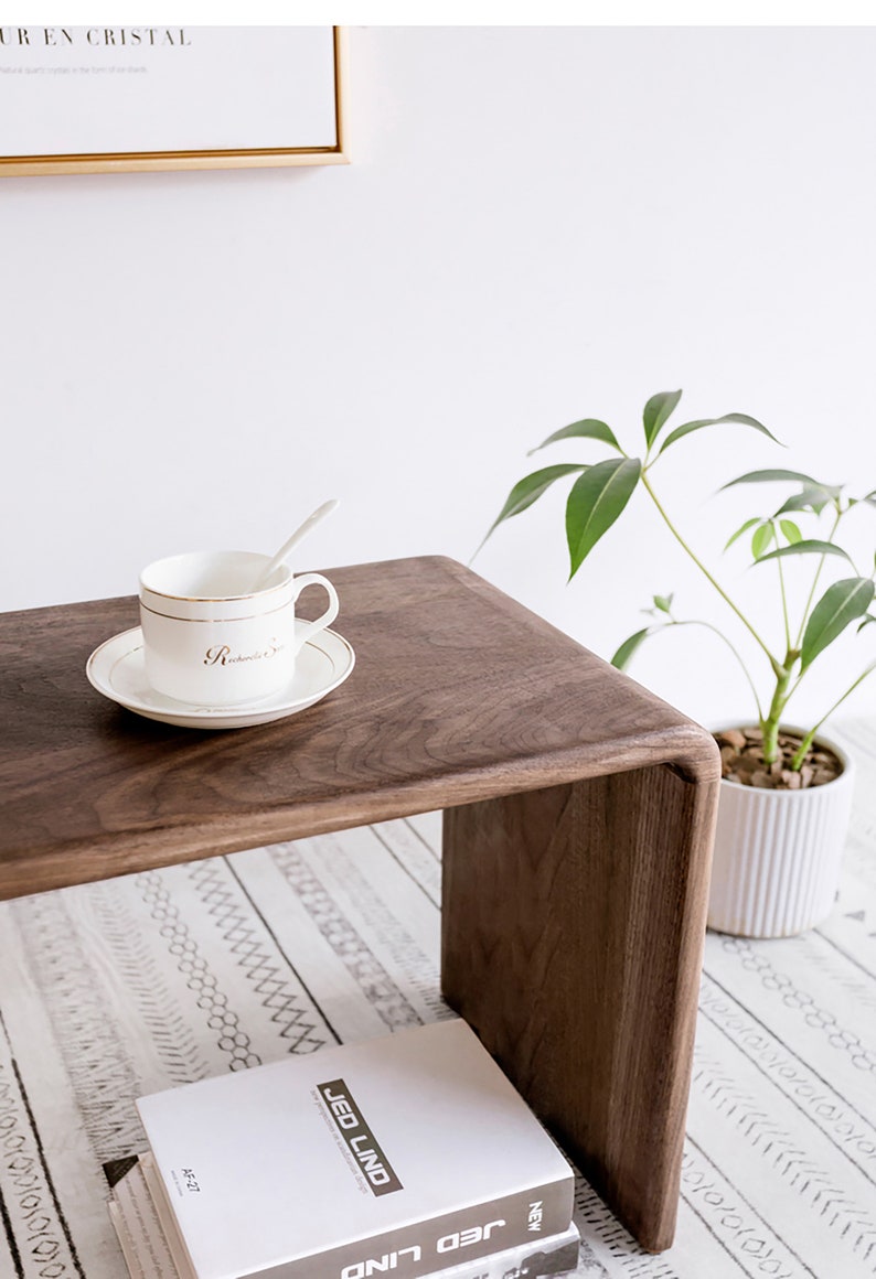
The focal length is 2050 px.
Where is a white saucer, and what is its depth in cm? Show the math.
Position in the image: (150, 704)
Endpoints: (91, 684), (344, 678)
Size in the image = sqrt((344 - 91)^2 + (684 - 678)^2) = 253 px
Actual size ≈ 14.6 cm
Distance = focal length * actual size / size in the image = 2050 * 14.6 / 253 = 118.3 cm
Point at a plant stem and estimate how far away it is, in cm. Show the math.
Position in the image: (711, 578)
Endpoints: (642, 473), (782, 673)
Size in the image = sqrt((782 - 642)^2 + (673 - 473)^2) = 244 px
Actual size ≈ 18.7 cm
Distance = focal length * actual size / size in the image = 2050 * 18.7 / 244 = 157.1 cm
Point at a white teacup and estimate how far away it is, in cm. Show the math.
Position in the image: (224, 625)
Endpoints: (145, 631), (334, 617)
Size in the image = sqrt((334 - 145)^2 + (631 - 617)^2) = 190 px
Actual size ≈ 10.6 cm
Distance = focal length * actual size / size in the image = 2050 * 10.6 / 190 = 114.4 cm
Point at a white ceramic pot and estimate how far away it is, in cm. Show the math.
Position in the image: (778, 853)
Endpoints: (737, 935), (836, 745)
Size in the image = sqrt((836 - 737)^2 + (935 - 745)^2) = 214 px
Actual size ≈ 16.7 cm
Distance = focal length * actual size / size in the image = 2050 * 16.7 / 214 = 160.0 cm
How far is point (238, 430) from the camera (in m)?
1.645
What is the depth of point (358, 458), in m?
1.696
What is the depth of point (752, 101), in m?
1.716
